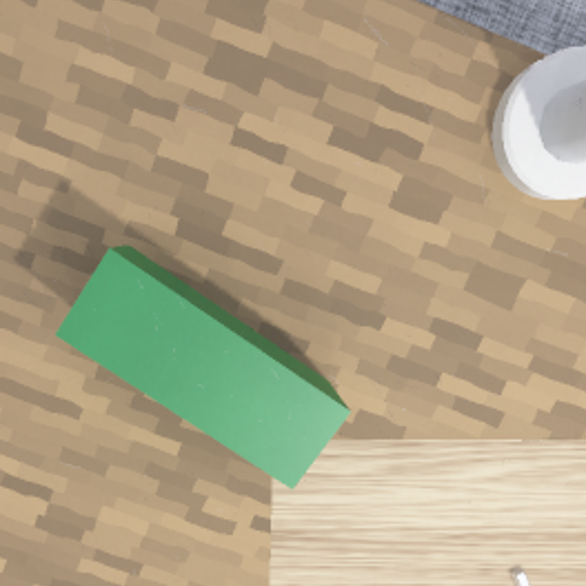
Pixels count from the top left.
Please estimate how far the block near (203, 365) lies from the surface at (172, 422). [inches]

Looks like 4.2 in.

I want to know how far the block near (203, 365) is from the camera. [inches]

Estimated at 15.5 in.

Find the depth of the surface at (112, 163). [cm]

Approximately 46.2 cm.

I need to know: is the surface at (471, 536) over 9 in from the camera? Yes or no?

yes

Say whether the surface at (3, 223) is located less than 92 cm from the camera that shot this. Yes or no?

yes

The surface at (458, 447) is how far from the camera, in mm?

The camera is 505 mm from the surface at (458, 447).

